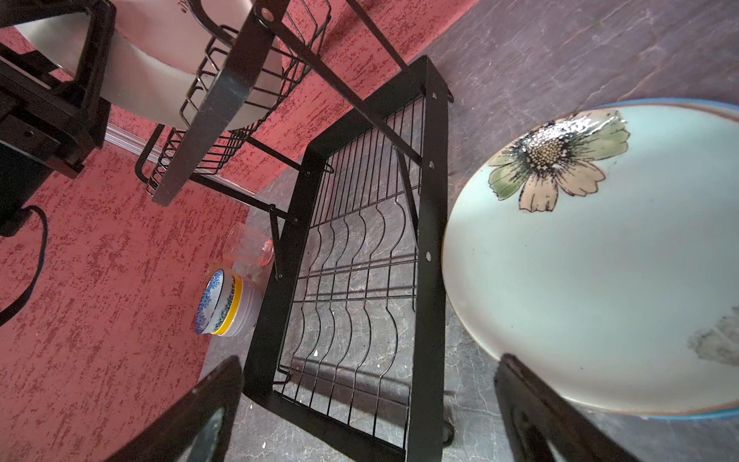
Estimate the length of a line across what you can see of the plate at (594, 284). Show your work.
Actual size: about 19.5 cm
Opposite edges: (590, 111), (590, 405)
Apparent size = 405 - 111 = 294 px
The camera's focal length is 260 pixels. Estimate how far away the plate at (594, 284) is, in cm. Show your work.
Depth = focal length * actual size / apparent size = 260 * 19.5 / 294 = 17.2 cm
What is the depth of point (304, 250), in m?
0.468
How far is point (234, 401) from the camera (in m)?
0.093
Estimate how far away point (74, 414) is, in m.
0.556
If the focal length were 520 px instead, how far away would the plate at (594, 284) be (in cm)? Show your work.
Depth = focal length * actual size / apparent size = 520 * 19.5 / 294 = 34.5 cm
